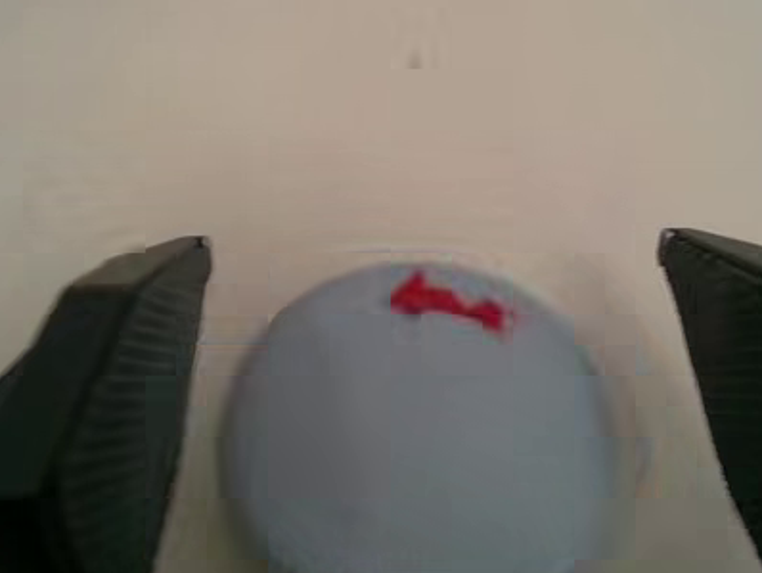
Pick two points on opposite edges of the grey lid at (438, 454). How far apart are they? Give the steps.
Real span ≈ 4.8 cm
Edges: (221, 476), (615, 437)
Apparent span = sqrt((615 - 221)^2 + (476 - 437)^2) = 396 px
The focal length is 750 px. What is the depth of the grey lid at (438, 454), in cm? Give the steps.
Depth = focal length * real span / apparent span = 750 * 4.8 / 396 = 9.1 cm
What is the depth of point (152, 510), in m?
0.07
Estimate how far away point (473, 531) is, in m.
0.08
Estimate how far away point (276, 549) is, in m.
0.08
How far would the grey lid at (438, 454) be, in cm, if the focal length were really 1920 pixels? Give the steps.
Depth = focal length * real span / apparent span = 1920 * 4.8 / 396 = 23.3 cm
